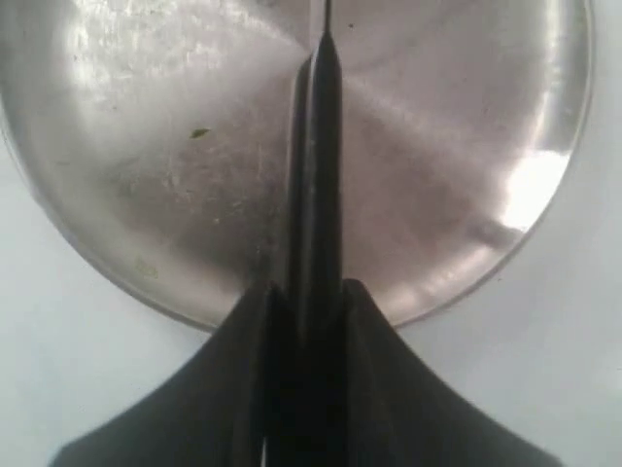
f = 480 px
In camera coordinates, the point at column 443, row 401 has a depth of 7 centimeters.
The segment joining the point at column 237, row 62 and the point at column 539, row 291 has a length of 19 centimeters.
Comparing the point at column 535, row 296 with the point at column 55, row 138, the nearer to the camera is the point at column 55, row 138.
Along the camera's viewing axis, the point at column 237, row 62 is 22 centimeters out.
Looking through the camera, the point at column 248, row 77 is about 22 centimeters away.
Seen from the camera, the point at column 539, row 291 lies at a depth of 25 centimeters.
